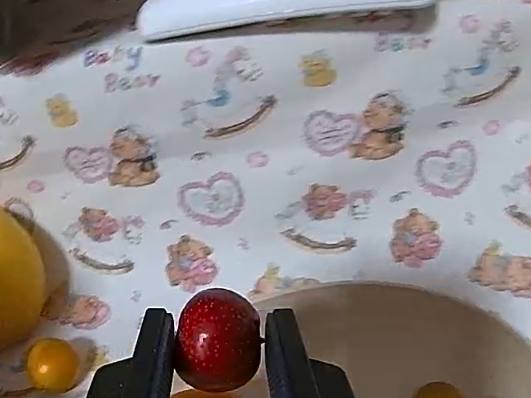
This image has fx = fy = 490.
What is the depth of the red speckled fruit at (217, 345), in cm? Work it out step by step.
Real size ≈ 2.7 cm
Opposite edges: (214, 393), (222, 288)
Size in pixels = √((222 - 214)² + (393 - 288)²) = 105 px
Depth = focal length · real size / size in pixels = 490 · 2.7 / 105 = 12.6 cm
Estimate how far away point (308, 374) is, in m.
0.09
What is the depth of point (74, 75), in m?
0.24
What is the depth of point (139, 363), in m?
0.10
